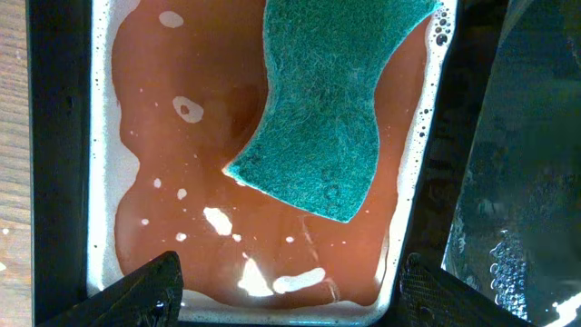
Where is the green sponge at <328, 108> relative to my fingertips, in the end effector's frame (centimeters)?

1.7 right / 3.6 up / 5.9 forward

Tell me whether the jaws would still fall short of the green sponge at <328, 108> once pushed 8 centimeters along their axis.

no

